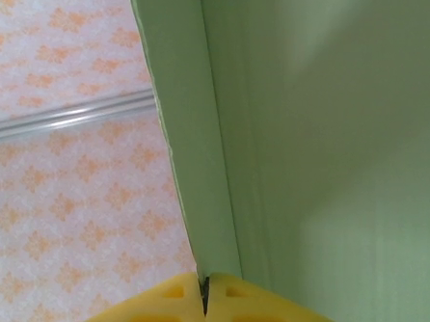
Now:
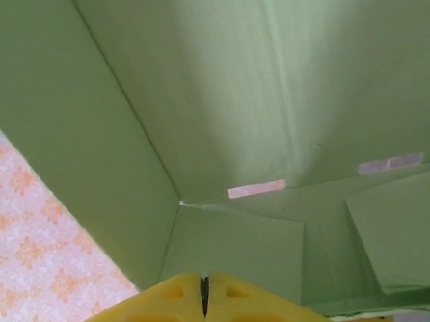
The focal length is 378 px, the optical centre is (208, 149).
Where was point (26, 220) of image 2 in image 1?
[35, 216]
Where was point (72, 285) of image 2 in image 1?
[76, 278]
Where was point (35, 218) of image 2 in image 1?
[44, 214]
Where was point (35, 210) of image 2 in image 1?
[44, 207]
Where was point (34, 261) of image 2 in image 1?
[41, 254]
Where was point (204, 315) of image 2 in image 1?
on the gripper
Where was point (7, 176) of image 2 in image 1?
[19, 174]
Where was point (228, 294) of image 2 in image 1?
on the gripper
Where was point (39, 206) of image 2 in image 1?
[48, 204]
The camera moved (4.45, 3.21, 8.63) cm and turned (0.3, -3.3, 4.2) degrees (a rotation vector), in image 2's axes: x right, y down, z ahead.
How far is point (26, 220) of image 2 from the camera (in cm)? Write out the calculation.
In image 1: (35, 216)
Lens distortion: small
Corrected for the turn = (35, 216) rotated by (-0.3, 3.3, -4.2) degrees = (66, 228)
Shift in x = 66 − 26 = 40 px
Pixels from centre = 66 − 208 = -142 px
Depth = (focal length × move right − pixels from centre × move ahead) / shift = (378 × 4.45 − (-142) × 8.63) / 40 = (1682.1 − (-1225.46)) / 40 = 2907.56 / 40 = 72.7 cm
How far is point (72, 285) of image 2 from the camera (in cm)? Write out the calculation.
In image 1: (76, 278)
Lens distortion: small
Corrected for the turn = (76, 278) rotated by (-0.3, 3.3, -4.2) degrees = (109, 286)
Shift in x = 109 − 72 = 37 px
Pixels from centre = 109 − 208 = -99 px
Depth = (focal length × move right − pixels from centre × move ahead) / shift = (378 × 4.45 − (-99) × 8.63) / 37 = (1682.1 − (-854.37)) / 37 = 2536.47 / 37 = 68.6 cm
